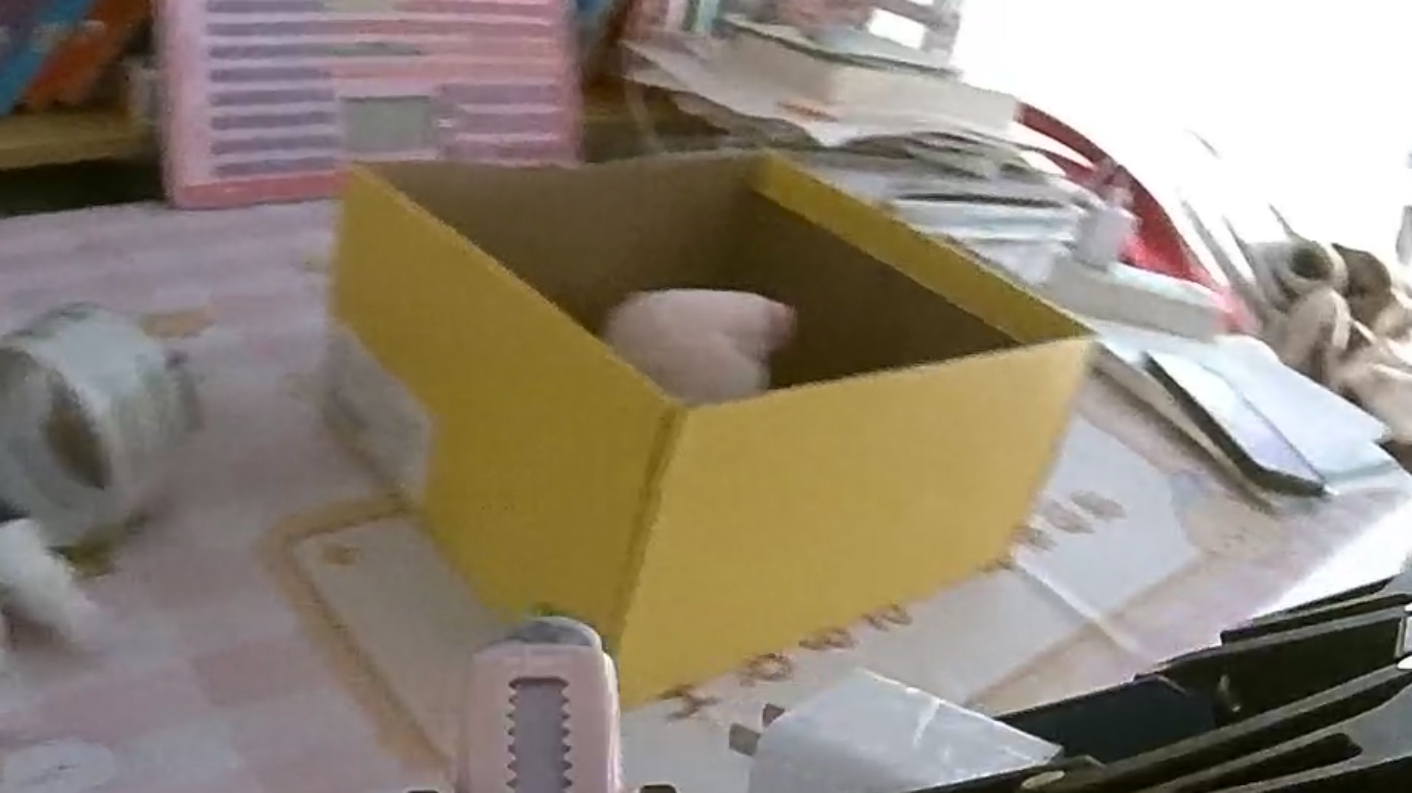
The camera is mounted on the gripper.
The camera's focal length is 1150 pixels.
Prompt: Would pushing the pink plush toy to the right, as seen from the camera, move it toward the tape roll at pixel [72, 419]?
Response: No.

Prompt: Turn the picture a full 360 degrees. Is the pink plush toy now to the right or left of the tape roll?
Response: Right.

